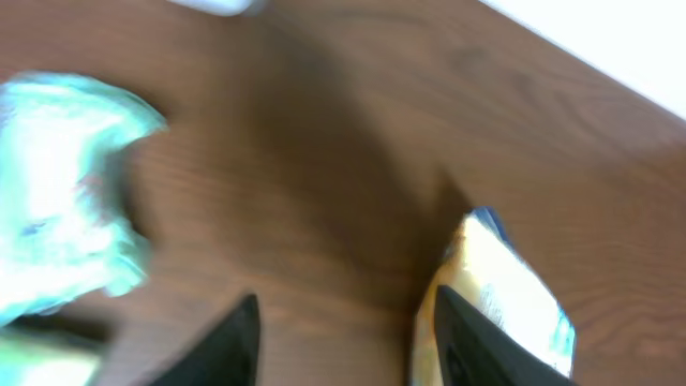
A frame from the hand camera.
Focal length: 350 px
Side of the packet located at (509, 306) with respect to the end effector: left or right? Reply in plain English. Right.
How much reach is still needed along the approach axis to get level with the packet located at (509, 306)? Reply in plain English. Roughly 12.5 cm ahead of the tips.
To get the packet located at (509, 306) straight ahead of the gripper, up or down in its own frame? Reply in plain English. It's down.
